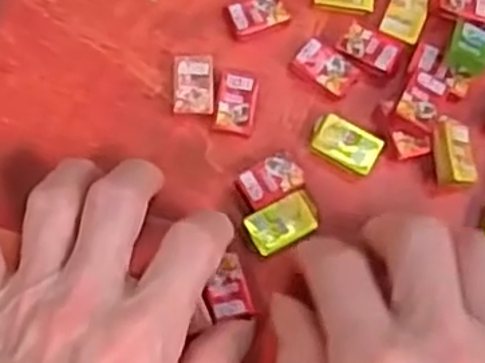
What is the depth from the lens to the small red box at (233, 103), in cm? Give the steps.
Edge pixels: (239, 72), (232, 133)
Physical span across the line of sight ~ 2.6 cm
Span in pixels = sqrt((239 - 232)**2 + (133 - 72)**2) = 61 px
Focal length ~ 840 px
Distance = focal length * physical span / span in pixels = 840 * 2.6 / 61 = 35.8 cm
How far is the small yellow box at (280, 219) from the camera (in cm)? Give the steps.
Edge pixels: (249, 240), (315, 206)
Physical span across the line of sight ~ 2.9 cm
Span in pixels = sqrt((315 - 249)**2 + (240 - 206)**2) = 74 px
Distance = focal length * physical span / span in pixels = 840 * 2.9 / 74 = 32.9 cm
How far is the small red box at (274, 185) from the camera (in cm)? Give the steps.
Edge pixels: (241, 195), (298, 164)
Physical span across the line of sight ~ 2.6 cm
Span in pixels = sqrt((298 - 241)**2 + (195 - 164)**2) = 65 px
Distance = focal length * physical span / span in pixels = 840 * 2.6 / 65 = 33.6 cm
